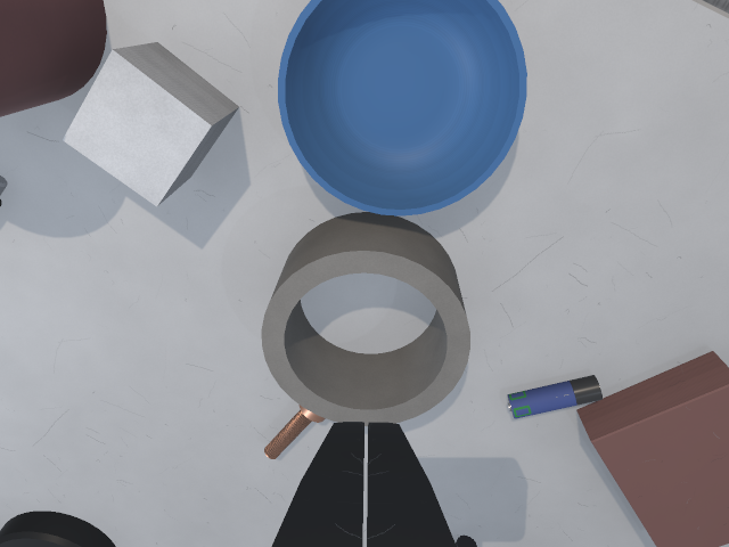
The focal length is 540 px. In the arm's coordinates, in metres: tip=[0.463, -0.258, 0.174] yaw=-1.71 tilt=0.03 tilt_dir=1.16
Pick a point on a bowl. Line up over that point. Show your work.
Bowl: pixel (402, 98)
Going straight down, the gripper lands at: (378, 211)
Offset right in the picture ≈ 0.010 m
Offset up in the picture ≈ 0.046 m
Picture right, in the arm's axes = (cos(yaw), sin(yaw)) = (cos(-1.71), sin(-1.71)) = (-0.139, -0.990)
Picture up, in the arm's axes = (-sin(yaw), cos(yaw)) = (0.990, -0.139)
Move = offset right × picture right + offset up × picture up = 0.010 × (-0.139, -0.990) + 0.046 × (0.990, -0.139) = (0.044, -0.016) m
Goal = tip + move = (0.463, -0.258) + (0.044, -0.016) = (0.507, -0.274) m
Length of the move = √(0.044² + (-0.016)²) = 0.047 m
Lined up already (within 0.02 m)? 0.047 ≥ 0.02, so no
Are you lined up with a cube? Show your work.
Cube: pixel (149, 120)
Going straight down, the gripper lands at: (378, 211)
Offset right in the picture ≈ -0.091 m
Offset up in the picture ≈ 0.042 m
Picture right, in the arm's axes = (cos(yaw), sin(yaw)) = (cos(-1.71), sin(-1.71)) = (-0.139, -0.990)
Picture up, in the arm's axes = (-sin(yaw), cos(yaw)) = (0.990, -0.139)
Move = offset right × picture right + offset up × picture up = -0.091 × (-0.139, -0.990) + 0.042 × (0.990, -0.139) = (0.054, 0.084) m
Goal = tip + move = (0.463, -0.258) + (0.054, 0.084) = (0.517, -0.174) m
Length of the move = √(0.054² + 0.084²) = 0.100 m
Lined up (within 0.02 m)? 0.100 ≥ 0.02, so no
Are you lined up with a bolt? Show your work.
Bolt: pixel (291, 432)
Going straight down, the gripper lands at: (378, 211)
Offset right in the picture ≈ -0.049 m
Offset up in the picture ≈ -0.145 m
Picture right, in the arm's axes = (cos(yaw), sin(yaw)) = (cos(-1.71), sin(-1.71)) = (-0.139, -0.990)
Picture up, in the arm's axes = (-sin(yaw), cos(yaw)) = (0.990, -0.139)
Move = offset right × picture right + offset up × picture up = -0.049 × (-0.139, -0.990) + (-0.145) × (0.990, -0.139) = (-0.137, 0.069) m
Goal = tip + move = (0.463, -0.258) + (-0.137, 0.069) = (0.326, -0.189) m
Length of the move = √((-0.137)² + 0.069²) = 0.153 m
Lined up (within 0.02 m)? 0.153 ≥ 0.02, so no
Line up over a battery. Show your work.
Battery: pixel (555, 397)
Going straight down, the gripper lands at: (378, 211)
Offset right in the picture ≈ 0.102 m
Offset up in the picture ≈ -0.113 m
Picture right, in the arm's axes = (cos(yaw), sin(yaw)) = (cos(-1.71), sin(-1.71)) = (-0.139, -0.990)
Picture up, in the arm's axes = (-sin(yaw), cos(yaw)) = (0.990, -0.139)
Move = offset right × picture right + offset up × picture up = 0.102 × (-0.139, -0.990) + (-0.113) × (0.990, -0.139) = (-0.126, -0.085) m
Goal = tip + move = (0.463, -0.258) + (-0.126, -0.085) = (0.337, -0.343) m
Length of the move = √((-0.126)² + (-0.085)²) = 0.152 m
Lined up already (within 0.02 m)? 0.152 ≥ 0.02, so no
